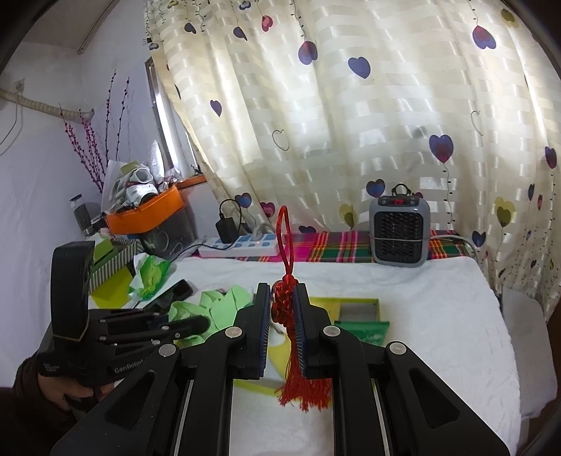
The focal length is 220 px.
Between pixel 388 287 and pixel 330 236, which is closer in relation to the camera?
pixel 388 287

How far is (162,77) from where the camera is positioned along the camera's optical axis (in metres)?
0.441

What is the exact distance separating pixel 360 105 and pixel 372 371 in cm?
44.4

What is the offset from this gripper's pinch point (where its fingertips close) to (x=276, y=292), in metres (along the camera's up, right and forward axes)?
(0.003, -0.002, -0.006)

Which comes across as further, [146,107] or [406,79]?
[146,107]

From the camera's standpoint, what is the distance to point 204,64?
1.352 ft

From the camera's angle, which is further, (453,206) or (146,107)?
(146,107)

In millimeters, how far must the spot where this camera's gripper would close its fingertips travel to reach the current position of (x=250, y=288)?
294

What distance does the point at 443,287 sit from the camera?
269 millimetres

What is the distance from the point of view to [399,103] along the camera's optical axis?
331 millimetres

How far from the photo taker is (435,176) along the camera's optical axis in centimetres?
37.8

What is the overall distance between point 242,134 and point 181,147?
340 millimetres

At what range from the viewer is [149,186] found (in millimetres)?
581

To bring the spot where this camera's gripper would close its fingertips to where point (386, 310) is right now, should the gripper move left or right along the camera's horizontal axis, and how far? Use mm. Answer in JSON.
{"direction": "right", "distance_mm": 159}

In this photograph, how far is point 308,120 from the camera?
1.464 feet

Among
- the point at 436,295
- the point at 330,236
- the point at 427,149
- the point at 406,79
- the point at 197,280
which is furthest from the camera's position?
the point at 330,236

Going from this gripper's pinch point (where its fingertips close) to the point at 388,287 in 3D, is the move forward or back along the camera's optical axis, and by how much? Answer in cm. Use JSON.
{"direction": "forward", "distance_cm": 19.2}

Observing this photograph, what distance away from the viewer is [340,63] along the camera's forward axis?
0.316 metres

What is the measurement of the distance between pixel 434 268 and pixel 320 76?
45.8 cm

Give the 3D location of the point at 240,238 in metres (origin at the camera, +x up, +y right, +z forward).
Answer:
(-0.009, -0.111, 0.607)

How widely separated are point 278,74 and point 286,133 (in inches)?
6.29

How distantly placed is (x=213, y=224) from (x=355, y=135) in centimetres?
52.9

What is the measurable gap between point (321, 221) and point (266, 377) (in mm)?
405

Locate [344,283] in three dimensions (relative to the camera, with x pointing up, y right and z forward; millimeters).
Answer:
(-86, 117, 369)

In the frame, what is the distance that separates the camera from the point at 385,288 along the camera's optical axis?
0.321m

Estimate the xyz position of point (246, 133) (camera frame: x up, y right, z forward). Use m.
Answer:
(0.267, -0.085, 0.519)

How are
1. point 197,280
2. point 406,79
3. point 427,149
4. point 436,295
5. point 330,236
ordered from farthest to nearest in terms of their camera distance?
point 330,236 → point 197,280 → point 427,149 → point 406,79 → point 436,295
